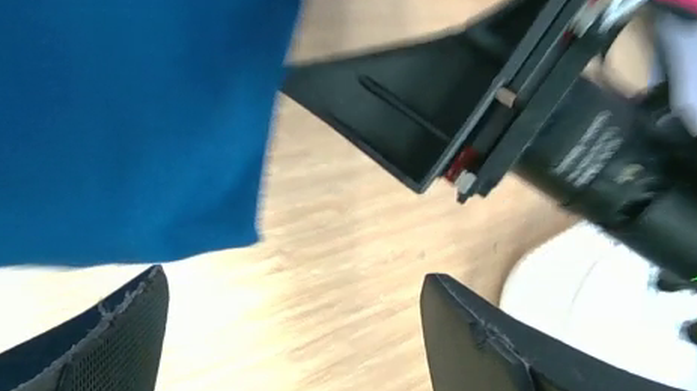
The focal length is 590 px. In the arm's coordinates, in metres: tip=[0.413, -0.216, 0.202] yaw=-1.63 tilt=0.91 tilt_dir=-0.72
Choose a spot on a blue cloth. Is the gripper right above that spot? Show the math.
Blue cloth: at (63, 12)
Where the gripper would land: (77, 184)
Gap right in the picture ≈ -0.004 m
Gap up in the picture ≈ 0.077 m
Picture right, in the arm's axes = (cos(yaw), sin(yaw)) = (cos(-1.63), sin(-1.63)) = (-0.059, -0.998)
Picture up, in the arm's axes = (-sin(yaw), cos(yaw)) = (0.998, -0.059)
Move = gap right × picture right + gap up × picture up = -0.004 × (-0.059, -0.998) + 0.077 × (0.998, -0.059) = (0.077, -0.001) m
Target = tip + move = (0.413, -0.216) + (0.077, -0.001) = (0.490, -0.217) m
Length of the move = √(0.077² + (-0.001)²) = 0.077 m
Lined up (within 0.02 m)? 0.077 ≥ 0.02, so no
